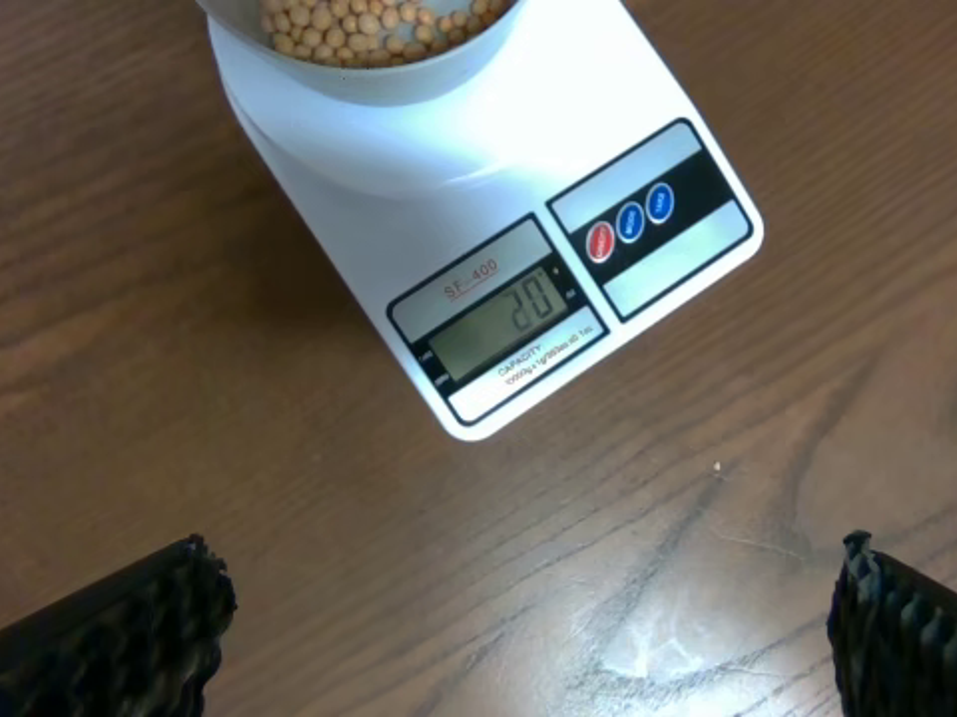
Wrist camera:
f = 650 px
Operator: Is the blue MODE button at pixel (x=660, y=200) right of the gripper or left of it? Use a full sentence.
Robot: To reach the blue MODE button at pixel (x=660, y=200), the hand has to go right.
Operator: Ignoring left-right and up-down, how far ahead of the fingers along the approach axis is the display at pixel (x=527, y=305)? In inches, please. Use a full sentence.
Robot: In the gripper's forward direction, the gap from the tips to the display at pixel (x=527, y=305) measures 6.3 in.
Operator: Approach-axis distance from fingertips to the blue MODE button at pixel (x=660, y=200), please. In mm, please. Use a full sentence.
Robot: Depth-wise, along the approach, the blue MODE button at pixel (x=660, y=200) lies in front of the fingers by 186 mm.
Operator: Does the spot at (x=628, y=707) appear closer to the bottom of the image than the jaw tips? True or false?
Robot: True.
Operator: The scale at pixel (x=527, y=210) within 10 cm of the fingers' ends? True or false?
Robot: False
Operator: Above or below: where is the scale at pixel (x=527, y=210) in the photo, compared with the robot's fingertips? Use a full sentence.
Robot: The scale at pixel (x=527, y=210) appears above the robot's fingertips in the photo.
